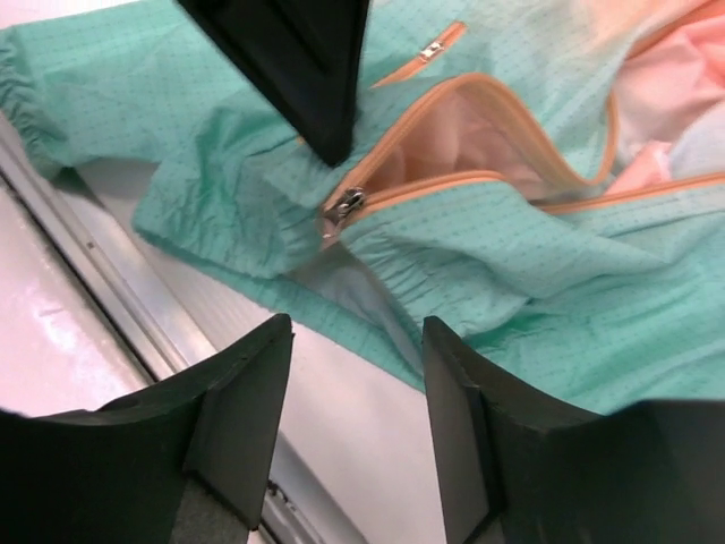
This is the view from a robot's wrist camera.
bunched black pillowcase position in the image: not in frame
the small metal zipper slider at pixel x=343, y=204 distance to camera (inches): 7.3
